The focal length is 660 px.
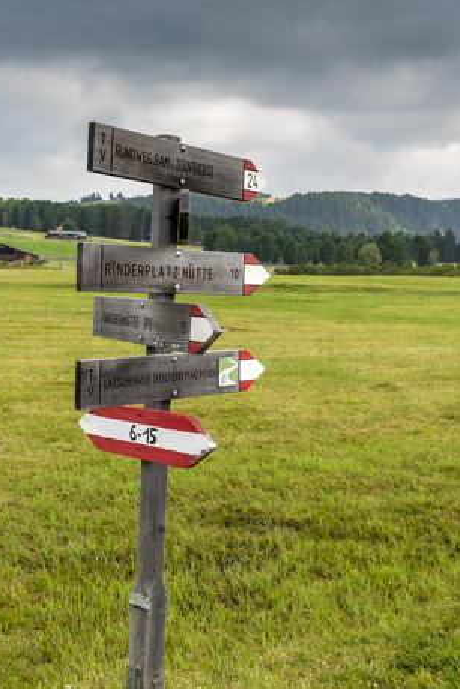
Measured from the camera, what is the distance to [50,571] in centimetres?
669

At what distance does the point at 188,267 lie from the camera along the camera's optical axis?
4.19m

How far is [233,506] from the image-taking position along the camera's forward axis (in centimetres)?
848

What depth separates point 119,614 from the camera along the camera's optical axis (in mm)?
5831

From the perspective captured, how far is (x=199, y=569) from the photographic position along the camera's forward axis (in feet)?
22.2

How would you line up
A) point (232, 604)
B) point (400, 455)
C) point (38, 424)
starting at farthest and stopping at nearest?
point (38, 424)
point (400, 455)
point (232, 604)

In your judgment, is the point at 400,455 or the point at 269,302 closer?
the point at 400,455

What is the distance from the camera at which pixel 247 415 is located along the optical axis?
14.3 metres

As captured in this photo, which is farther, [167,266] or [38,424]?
[38,424]

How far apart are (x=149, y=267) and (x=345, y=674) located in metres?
3.30

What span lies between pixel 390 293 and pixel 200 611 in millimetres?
60368

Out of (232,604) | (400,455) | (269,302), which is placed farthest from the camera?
(269,302)

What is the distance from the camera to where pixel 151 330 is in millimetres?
4173

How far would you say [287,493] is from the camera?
9006 mm

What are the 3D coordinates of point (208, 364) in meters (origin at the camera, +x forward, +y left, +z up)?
(4.32, 0.14, -0.13)

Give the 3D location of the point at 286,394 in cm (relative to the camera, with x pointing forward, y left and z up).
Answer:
(1661, -142, -124)

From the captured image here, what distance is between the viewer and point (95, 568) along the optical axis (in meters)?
6.70

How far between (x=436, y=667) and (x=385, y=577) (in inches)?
57.3

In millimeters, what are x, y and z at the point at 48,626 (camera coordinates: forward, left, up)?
(5595, 1511, -2356)

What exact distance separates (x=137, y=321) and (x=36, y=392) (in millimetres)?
12680

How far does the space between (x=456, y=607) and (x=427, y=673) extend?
3.77 feet

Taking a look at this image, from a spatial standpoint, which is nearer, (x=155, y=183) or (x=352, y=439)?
(x=155, y=183)

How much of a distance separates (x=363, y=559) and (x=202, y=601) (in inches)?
72.5
